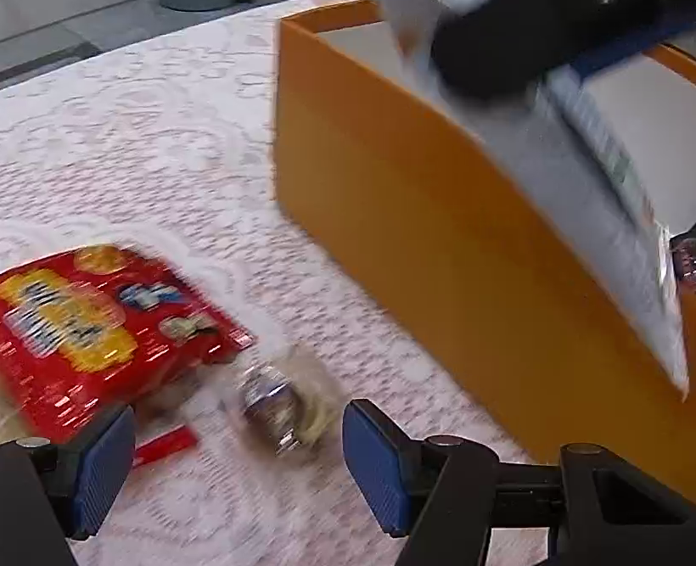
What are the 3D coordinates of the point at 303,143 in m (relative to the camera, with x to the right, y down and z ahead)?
(-0.022, -0.070, 0.313)

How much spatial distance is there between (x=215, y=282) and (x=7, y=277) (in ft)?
0.354

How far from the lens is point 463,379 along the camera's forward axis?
0.283 meters

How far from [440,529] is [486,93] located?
0.201ft

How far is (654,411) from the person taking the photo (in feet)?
0.657

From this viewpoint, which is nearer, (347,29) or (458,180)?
(458,180)

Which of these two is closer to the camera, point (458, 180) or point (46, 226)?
point (458, 180)

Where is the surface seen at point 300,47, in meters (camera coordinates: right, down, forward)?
(-0.020, -0.110, 0.281)

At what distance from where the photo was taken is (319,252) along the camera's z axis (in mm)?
340

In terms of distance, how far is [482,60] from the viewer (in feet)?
0.287

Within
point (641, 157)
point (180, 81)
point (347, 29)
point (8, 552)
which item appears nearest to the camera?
point (8, 552)

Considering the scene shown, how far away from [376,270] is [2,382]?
176 millimetres

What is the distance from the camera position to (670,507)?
0.079 meters

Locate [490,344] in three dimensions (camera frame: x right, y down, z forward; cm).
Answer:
(6.0, 2.6, 26.0)

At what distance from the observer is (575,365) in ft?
0.737

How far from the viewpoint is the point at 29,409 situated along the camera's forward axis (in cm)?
19.6

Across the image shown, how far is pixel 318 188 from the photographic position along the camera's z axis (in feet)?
1.042

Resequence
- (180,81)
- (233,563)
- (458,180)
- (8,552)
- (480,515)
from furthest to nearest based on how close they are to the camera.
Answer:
(180,81), (458,180), (233,563), (480,515), (8,552)

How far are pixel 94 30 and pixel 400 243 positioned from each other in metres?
1.509

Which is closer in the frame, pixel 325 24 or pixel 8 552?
pixel 8 552

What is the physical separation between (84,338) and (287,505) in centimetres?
10.2

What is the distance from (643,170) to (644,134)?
0.085 ft

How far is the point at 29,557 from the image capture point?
62mm
